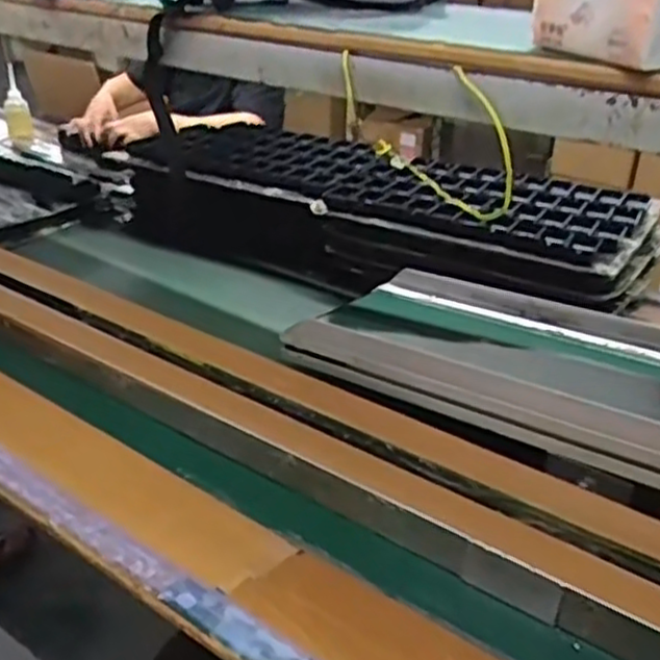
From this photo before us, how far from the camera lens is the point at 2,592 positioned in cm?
163.2

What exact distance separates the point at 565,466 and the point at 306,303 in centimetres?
59.6

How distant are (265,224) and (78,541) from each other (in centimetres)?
71.0

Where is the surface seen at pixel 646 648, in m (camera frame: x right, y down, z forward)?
(0.259, 0.259, 0.598)

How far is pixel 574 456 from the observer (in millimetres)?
770

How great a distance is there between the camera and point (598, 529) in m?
0.70

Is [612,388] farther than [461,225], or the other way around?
[461,225]

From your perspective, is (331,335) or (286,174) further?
(286,174)

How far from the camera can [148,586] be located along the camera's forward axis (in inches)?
27.07

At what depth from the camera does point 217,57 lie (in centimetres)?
84.2

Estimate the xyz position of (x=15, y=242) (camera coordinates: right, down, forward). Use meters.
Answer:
(-0.561, -0.153, 1.425)

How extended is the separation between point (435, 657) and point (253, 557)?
0.20 meters

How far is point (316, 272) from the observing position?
4.264ft

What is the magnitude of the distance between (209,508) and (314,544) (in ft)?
0.39

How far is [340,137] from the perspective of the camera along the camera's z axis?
1.54 m

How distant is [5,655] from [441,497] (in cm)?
44.3

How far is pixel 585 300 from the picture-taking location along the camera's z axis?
1.04 meters

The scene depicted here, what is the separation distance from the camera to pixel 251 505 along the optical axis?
0.80 metres

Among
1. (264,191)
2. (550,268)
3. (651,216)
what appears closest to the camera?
(550,268)

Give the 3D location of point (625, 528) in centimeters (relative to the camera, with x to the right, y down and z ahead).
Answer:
(27.7, 18.6, 69.9)

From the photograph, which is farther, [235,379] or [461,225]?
[461,225]

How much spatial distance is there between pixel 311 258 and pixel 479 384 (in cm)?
52.8

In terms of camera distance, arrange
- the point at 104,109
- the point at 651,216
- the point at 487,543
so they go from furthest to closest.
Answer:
the point at 104,109 > the point at 651,216 > the point at 487,543
